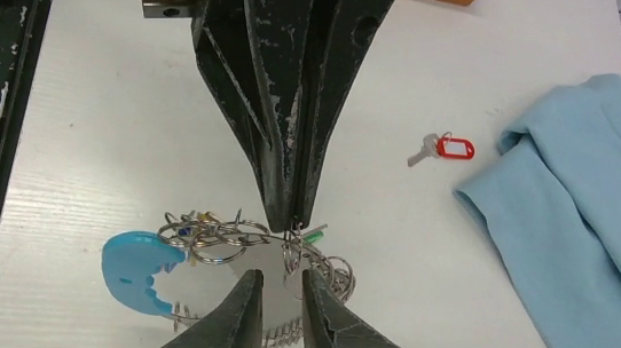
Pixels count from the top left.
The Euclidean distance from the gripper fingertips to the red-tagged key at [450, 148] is 366 mm.
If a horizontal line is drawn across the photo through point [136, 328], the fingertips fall above it.
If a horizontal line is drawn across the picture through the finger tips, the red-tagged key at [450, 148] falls above it.
